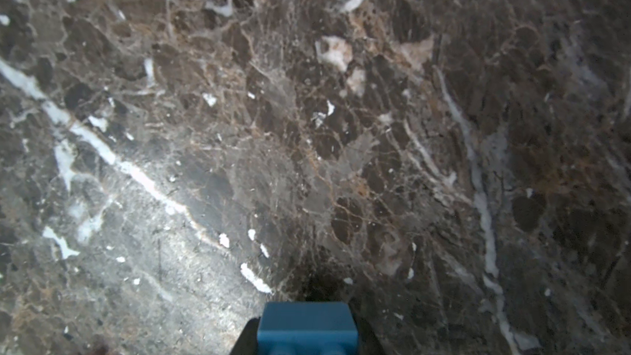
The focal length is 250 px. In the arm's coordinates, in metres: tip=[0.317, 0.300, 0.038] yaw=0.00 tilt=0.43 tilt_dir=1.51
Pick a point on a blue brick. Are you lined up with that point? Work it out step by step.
Blue brick: pixel (307, 345)
Where the gripper would land: (304, 331)
Offset right in the picture ≈ 0.000 m
Offset up in the picture ≈ 0.006 m (as if seen from straight overhead; perspective puts the point's pixel below the landing spot)
Picture right, in the arm's axes = (cos(yaw), sin(yaw)) = (cos(0.00), sin(0.00)) = (1.000, 0.000)
Picture up, in the arm's axes = (-sin(yaw), cos(yaw)) = (0.000, 1.000)
Move = offset right * picture right + offset up * picture up = 0.000 * (1.000, 0.000) + 0.006 * (0.000, 1.000) = (0.000, 0.006) m
Goal = tip + move = (0.317, 0.300) + (0.000, 0.006) = (0.317, 0.306) m
Length of the move = sqrt(0.000^2 + 0.006^2) = 0.006 m
Lined up (within 0.02 m)? 0.006 < 0.02, so yes
